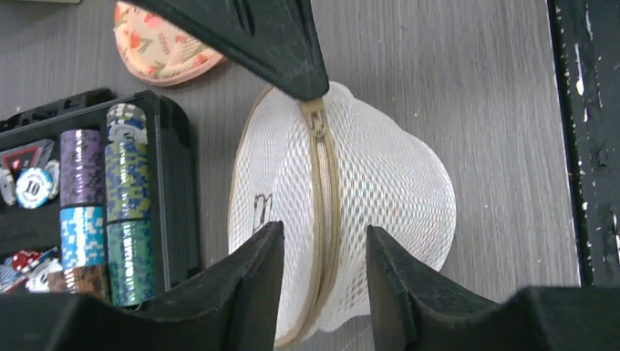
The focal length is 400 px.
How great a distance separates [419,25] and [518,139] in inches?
5.04

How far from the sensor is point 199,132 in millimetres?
403

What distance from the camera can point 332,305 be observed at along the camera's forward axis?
18.5cm

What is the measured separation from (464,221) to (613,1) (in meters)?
0.20

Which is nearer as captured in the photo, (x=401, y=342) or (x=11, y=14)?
(x=401, y=342)

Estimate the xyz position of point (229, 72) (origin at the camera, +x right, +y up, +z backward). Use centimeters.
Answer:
(-8.0, 10.3, -40.2)

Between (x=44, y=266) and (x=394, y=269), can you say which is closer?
(x=394, y=269)

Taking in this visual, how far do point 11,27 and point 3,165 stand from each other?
238 mm

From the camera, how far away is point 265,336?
10.9cm

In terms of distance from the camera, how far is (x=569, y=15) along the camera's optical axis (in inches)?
11.55

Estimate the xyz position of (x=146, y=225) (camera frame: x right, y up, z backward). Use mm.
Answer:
(-138, -43, -339)

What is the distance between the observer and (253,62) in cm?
14.4

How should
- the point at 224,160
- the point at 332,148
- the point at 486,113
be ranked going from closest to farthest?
the point at 332,148
the point at 486,113
the point at 224,160

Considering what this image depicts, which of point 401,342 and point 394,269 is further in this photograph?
point 394,269

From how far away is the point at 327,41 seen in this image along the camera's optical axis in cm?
36.7

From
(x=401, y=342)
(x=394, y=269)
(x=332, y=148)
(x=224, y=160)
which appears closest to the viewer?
(x=401, y=342)

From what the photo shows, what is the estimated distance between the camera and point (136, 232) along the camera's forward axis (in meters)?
0.33

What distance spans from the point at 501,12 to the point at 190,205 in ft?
1.03

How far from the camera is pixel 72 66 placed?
0.49 metres

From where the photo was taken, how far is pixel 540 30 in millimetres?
300

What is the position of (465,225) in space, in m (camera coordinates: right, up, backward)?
(0.120, -0.039, -0.297)

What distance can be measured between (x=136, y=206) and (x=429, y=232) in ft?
0.80

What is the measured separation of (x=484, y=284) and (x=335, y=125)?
0.19m
